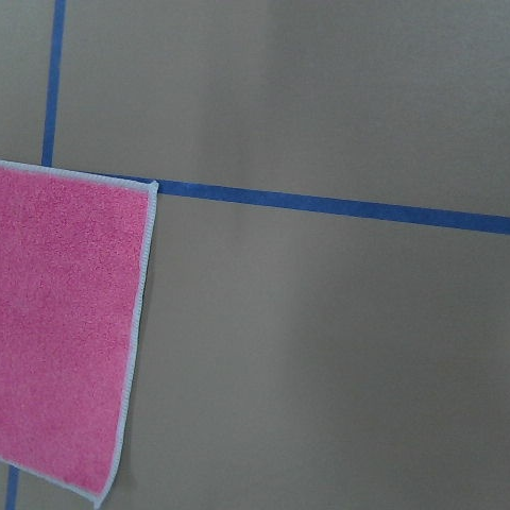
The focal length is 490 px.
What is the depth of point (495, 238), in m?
0.288
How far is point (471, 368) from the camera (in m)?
0.293
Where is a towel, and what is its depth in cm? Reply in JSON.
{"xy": [38, 249], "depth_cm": 38.6}
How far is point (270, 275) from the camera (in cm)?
33.1
